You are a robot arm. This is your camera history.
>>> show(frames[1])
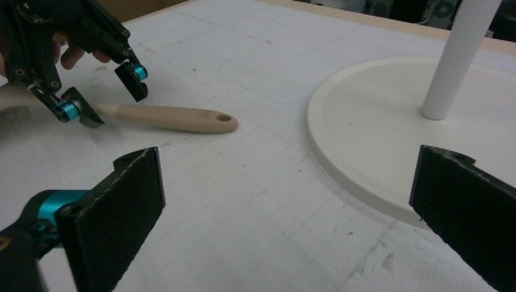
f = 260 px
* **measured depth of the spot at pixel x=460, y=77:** 183 millimeters
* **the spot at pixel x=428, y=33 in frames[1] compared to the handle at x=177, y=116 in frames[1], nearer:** The handle at x=177, y=116 in frames[1]
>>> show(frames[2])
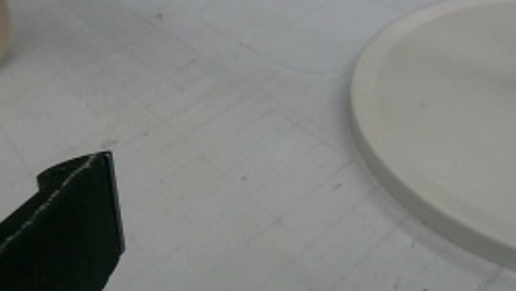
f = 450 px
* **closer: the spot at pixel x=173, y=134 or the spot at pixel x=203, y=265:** The spot at pixel x=203, y=265
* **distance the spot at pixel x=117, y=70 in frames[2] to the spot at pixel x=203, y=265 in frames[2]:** 171 millimeters
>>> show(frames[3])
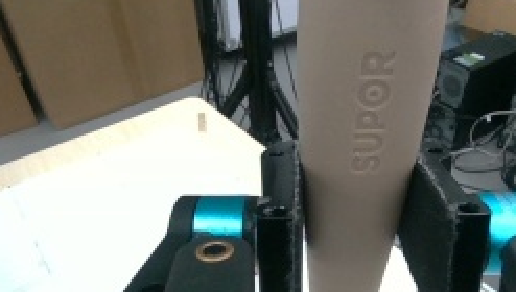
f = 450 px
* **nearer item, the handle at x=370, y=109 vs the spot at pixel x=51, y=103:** The handle at x=370, y=109
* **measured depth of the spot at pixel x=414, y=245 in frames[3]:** 94 millimeters
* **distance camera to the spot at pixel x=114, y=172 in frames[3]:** 691 millimeters
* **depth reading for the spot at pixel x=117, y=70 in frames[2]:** 300 millimeters
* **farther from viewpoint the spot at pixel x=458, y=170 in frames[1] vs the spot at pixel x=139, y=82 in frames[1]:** The spot at pixel x=139, y=82 in frames[1]
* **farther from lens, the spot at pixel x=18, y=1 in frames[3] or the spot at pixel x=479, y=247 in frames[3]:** The spot at pixel x=18, y=1 in frames[3]
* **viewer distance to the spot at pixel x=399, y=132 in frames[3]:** 87 millimeters
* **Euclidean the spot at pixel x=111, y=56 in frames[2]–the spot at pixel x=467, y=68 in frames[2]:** 230 millimeters
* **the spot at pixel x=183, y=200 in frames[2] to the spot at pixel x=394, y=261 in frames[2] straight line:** 97 millimeters
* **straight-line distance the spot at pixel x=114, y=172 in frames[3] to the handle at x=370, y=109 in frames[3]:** 651 millimeters
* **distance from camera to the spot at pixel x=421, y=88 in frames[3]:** 83 millimeters
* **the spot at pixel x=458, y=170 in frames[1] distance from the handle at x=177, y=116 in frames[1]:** 218 millimeters
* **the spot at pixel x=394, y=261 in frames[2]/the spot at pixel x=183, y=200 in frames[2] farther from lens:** The spot at pixel x=183, y=200 in frames[2]
